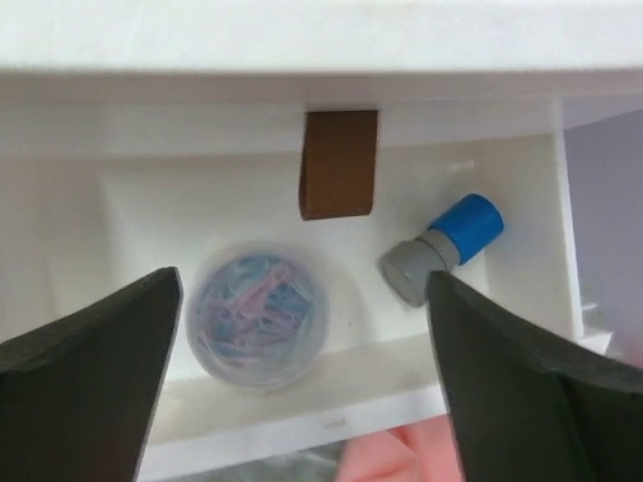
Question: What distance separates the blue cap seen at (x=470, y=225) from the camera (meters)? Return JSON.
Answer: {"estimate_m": 0.257}

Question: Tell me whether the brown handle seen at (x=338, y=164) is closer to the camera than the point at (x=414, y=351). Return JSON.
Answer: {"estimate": true}

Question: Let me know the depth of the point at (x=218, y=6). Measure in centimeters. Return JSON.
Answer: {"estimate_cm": 8.5}

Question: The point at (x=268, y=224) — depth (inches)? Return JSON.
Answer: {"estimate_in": 10.3}

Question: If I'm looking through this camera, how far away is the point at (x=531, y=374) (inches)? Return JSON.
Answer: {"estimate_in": 3.0}

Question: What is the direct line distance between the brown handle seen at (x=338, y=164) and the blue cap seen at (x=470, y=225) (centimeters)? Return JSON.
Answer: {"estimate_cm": 14.2}

